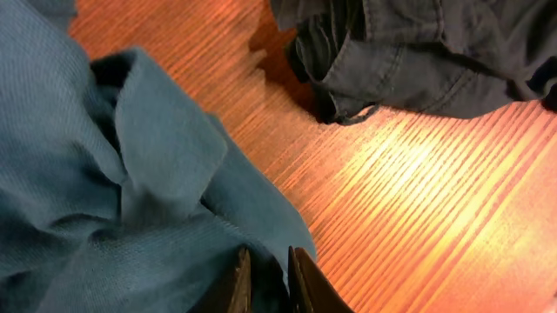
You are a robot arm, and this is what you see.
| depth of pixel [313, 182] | 0.206 m |
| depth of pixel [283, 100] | 0.192 m |
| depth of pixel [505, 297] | 0.285 m |
